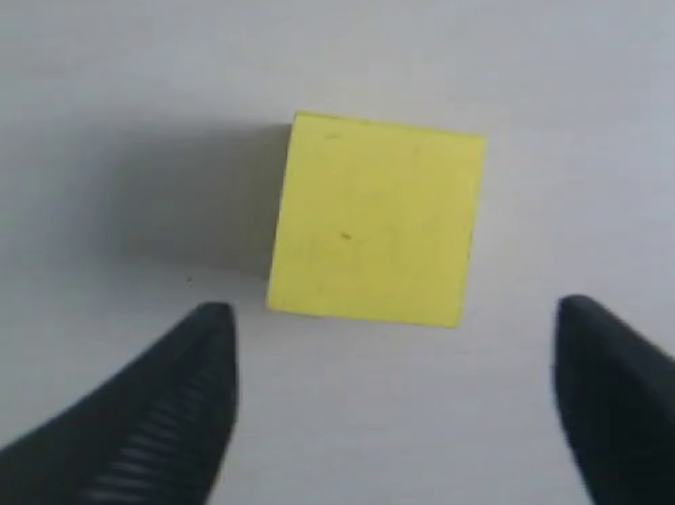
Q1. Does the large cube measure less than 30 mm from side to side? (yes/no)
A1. No

